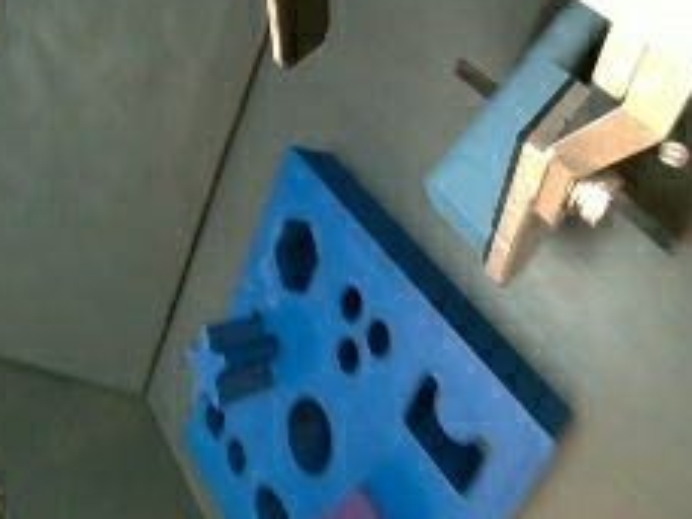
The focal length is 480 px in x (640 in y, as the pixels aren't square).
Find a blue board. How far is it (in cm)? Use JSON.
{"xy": [386, 383], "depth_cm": 30.4}
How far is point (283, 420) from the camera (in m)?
0.355
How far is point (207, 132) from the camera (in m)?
0.447
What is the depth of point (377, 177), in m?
0.366
